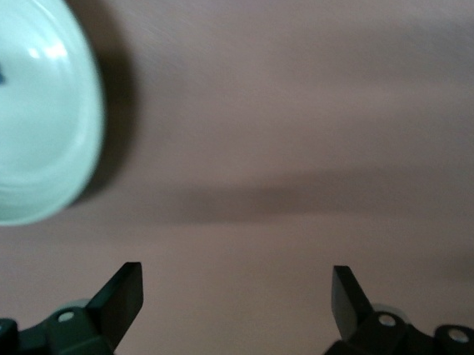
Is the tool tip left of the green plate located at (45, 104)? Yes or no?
no

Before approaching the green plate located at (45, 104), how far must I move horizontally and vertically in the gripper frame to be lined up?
left: 13.9 cm, then up: 9.4 cm

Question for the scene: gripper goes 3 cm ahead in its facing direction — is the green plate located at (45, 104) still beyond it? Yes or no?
yes

